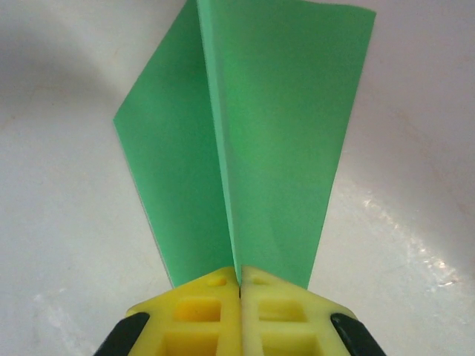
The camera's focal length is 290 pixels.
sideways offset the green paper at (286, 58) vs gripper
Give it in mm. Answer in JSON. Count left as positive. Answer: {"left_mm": -22}
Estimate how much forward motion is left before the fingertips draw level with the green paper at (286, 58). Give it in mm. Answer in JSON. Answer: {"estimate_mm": 81}
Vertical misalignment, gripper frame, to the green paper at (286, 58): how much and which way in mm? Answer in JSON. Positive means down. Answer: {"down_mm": -61}
